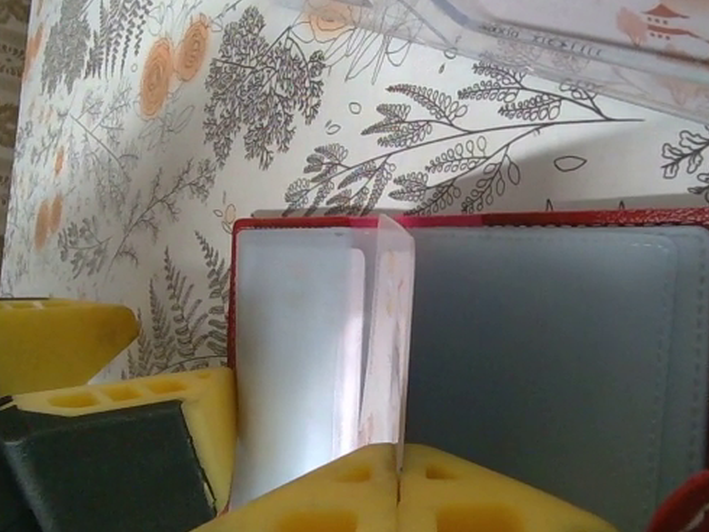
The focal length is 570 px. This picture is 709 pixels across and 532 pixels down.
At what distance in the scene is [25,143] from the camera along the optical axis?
1.691 ft

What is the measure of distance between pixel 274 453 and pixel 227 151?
11.4 cm

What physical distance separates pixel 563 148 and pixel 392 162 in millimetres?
48

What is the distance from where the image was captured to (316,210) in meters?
0.166

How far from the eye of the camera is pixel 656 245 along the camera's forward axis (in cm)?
7.9

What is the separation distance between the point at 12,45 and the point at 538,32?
67.7 cm

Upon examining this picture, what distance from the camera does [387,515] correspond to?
0.069 metres

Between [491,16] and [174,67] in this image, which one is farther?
[174,67]

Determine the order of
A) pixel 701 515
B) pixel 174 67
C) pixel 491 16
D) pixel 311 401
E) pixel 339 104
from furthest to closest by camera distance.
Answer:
pixel 174 67 > pixel 339 104 > pixel 311 401 > pixel 491 16 > pixel 701 515

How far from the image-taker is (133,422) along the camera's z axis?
134 millimetres

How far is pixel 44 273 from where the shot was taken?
0.416 metres

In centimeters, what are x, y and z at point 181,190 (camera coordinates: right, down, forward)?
(-7.3, -3.2, 24.3)

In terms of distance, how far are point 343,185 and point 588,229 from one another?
8.1cm

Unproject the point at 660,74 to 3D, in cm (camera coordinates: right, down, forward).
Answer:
(5.2, -3.3, 9.2)

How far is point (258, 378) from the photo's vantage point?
160 millimetres

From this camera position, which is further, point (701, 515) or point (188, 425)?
point (188, 425)

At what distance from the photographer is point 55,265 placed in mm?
393
